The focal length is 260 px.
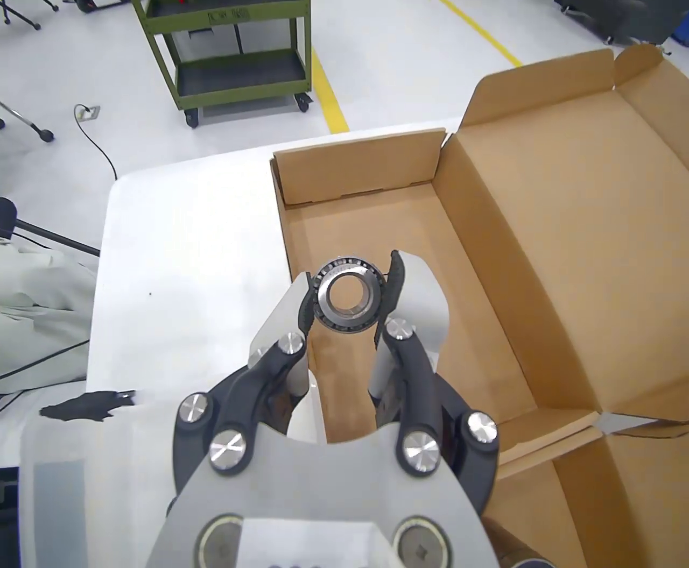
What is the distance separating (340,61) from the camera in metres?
1.504

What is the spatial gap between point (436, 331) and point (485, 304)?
222mm

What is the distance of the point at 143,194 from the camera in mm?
341

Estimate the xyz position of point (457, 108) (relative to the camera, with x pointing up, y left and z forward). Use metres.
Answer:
(0.891, -0.659, 1.347)

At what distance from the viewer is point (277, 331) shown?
0.309 ft

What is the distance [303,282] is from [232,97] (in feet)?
4.682

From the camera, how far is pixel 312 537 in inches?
1.68

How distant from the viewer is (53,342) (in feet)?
1.624

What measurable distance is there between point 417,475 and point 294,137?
1.378 metres

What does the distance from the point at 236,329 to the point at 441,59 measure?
6.785ft

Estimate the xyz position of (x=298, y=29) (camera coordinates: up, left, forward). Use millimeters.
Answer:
(1189, 183, 1194)

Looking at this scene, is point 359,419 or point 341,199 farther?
point 341,199

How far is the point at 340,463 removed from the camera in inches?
2.19

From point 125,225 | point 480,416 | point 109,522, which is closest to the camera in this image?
point 480,416

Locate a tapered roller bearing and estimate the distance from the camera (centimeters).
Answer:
(349, 296), 27.5 centimeters

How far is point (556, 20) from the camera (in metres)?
2.001

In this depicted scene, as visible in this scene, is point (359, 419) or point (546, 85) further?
point (546, 85)

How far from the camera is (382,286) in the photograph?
0.401 ft
